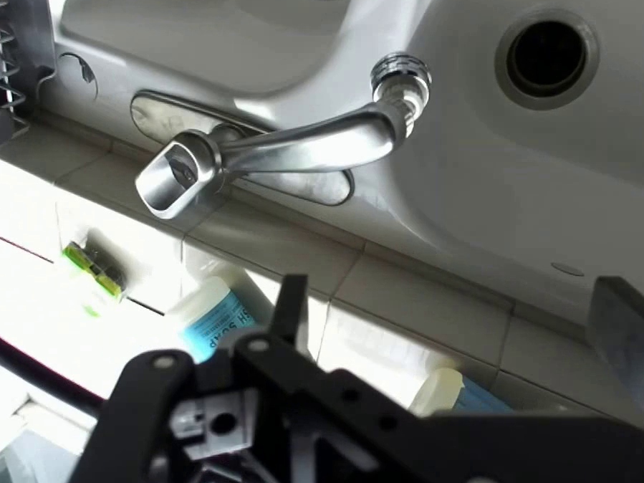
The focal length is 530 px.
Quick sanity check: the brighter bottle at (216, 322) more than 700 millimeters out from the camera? nope
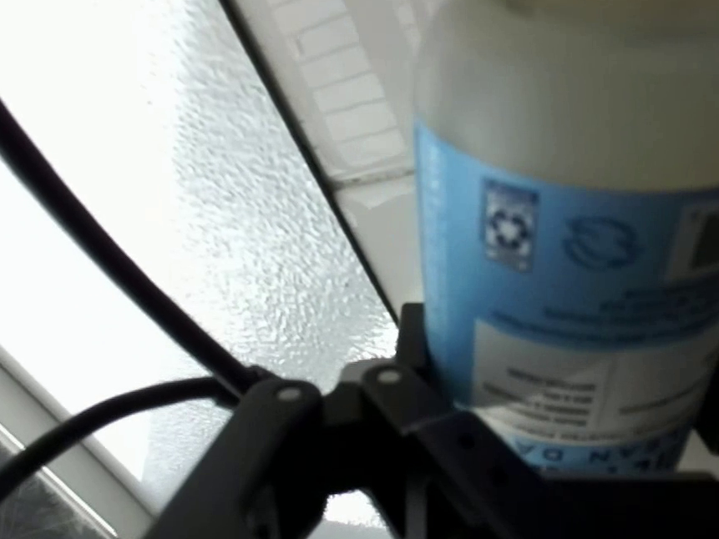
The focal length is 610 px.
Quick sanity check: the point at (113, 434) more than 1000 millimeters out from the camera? nope
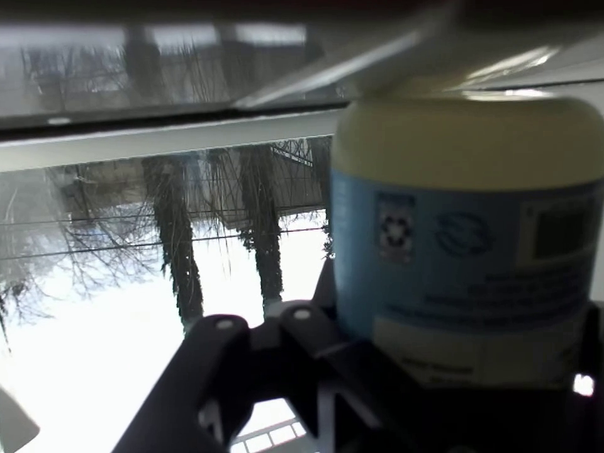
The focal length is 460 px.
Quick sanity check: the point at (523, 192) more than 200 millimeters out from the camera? nope
